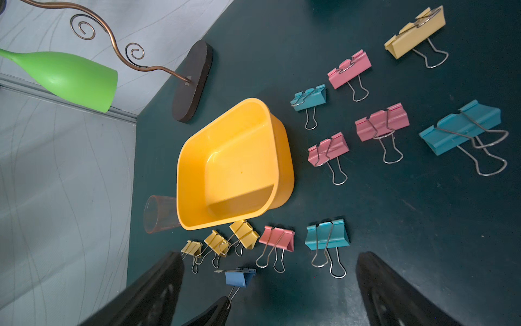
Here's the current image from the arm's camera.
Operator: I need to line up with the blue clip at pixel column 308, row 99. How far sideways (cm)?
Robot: 6.2 right
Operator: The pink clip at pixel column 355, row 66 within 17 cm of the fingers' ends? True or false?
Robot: False.
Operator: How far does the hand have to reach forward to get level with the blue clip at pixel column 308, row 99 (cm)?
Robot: 22.1
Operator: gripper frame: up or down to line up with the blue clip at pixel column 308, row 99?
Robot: up
